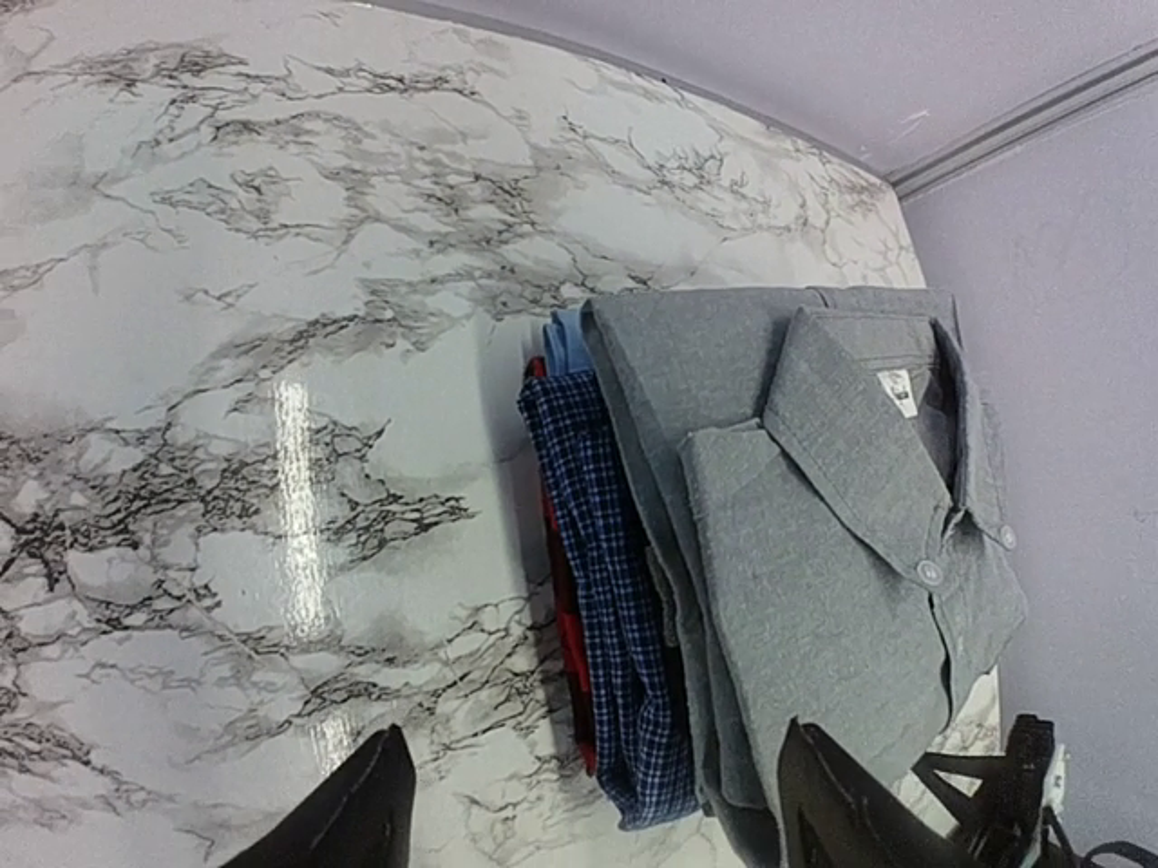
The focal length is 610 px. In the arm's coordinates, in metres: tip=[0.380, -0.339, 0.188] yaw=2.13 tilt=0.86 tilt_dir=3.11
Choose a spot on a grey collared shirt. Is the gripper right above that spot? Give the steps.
Grey collared shirt: at (854, 532)
Going straight down, the gripper lands at: (374, 660)
Gap right in the picture: about 0.150 m
Gap up in the picture: about 0.049 m
Picture right, in the arm's axes = (cos(yaw), sin(yaw)) = (cos(2.13), sin(2.13)) = (-0.531, 0.848)
Picture up, in the arm's axes = (-sin(yaw), cos(yaw)) = (-0.848, -0.531)
Move = gap right * picture right + gap up * picture up = 0.150 * (-0.531, 0.848) + 0.049 * (-0.848, -0.531) = (-0.121, 0.101) m
Target = tip + move = (0.380, -0.339) + (-0.121, 0.101) = (0.259, -0.238) m
Distance to move = sqrt((-0.121)^2 + 0.101^2) = 0.158 m
Lined up (within 0.02 m)? 0.158 >= 0.02, so no
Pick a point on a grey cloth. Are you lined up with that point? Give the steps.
Grey cloth: at (684, 360)
Going straight down, the gripper lands at: (374, 660)
Gap right in the picture: about 0.079 m
Gap up in the picture: about 0.110 m
Picture right, in the arm's axes = (cos(yaw), sin(yaw)) = (cos(2.13), sin(2.13)) = (-0.531, 0.848)
Picture up, in the arm's axes = (-sin(yaw), cos(yaw)) = (-0.848, -0.531)
Move = gap right * picture right + gap up * picture up = 0.079 * (-0.531, 0.848) + 0.110 * (-0.848, -0.531) = (-0.135, 0.009) m
Target = tip + move = (0.380, -0.339) + (-0.135, 0.009) = (0.245, -0.330) m
Distance to move = sqrt((-0.135)^2 + 0.009^2) = 0.135 m
Lined up (within 0.02 m)? 0.135 >= 0.02, so no
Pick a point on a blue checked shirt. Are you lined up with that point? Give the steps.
Blue checked shirt: at (645, 773)
Going straight down, the gripper lands at: (374, 660)
Gap right in the picture: about 0.091 m
Gap up in the picture: about -0.044 m
Picture right, in the arm's axes = (cos(yaw), sin(yaw)) = (cos(2.13), sin(2.13)) = (-0.531, 0.848)
Picture up, in the arm's axes = (-sin(yaw), cos(yaw)) = (-0.848, -0.531)
Move = gap right * picture right + gap up * picture up = 0.091 * (-0.531, 0.848) + (-0.044) * (-0.848, -0.531) = (-0.011, 0.101) m
Target = tip + move = (0.380, -0.339) + (-0.011, 0.101) = (0.369, -0.238) m
Distance to move = sqrt((-0.011)^2 + 0.101^2) = 0.102 m
Lined up (within 0.02 m)? 0.102 >= 0.02, so no
